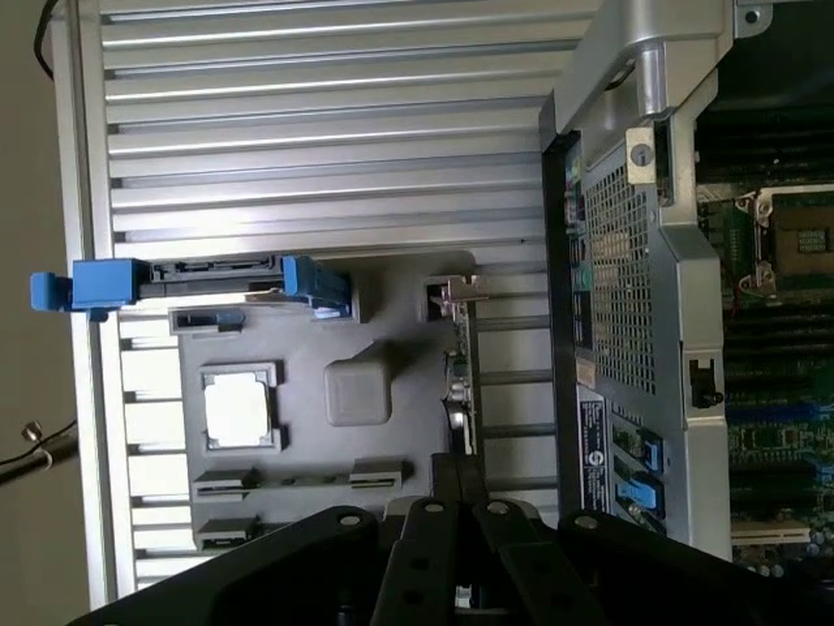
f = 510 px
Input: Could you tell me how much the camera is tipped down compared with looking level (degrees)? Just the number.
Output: 89
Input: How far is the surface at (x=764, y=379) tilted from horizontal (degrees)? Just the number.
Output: 0
